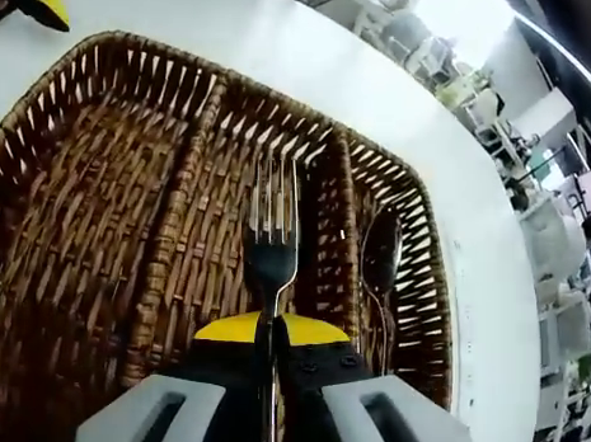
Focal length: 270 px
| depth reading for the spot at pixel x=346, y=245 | 5.1 inches |
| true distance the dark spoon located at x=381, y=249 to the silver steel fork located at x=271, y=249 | 3.2 inches |
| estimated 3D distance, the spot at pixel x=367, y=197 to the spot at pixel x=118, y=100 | 7.8 inches |
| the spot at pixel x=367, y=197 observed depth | 8.3 inches |
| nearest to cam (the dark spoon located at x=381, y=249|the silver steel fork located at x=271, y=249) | the silver steel fork |
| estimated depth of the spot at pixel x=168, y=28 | 7.6 inches |
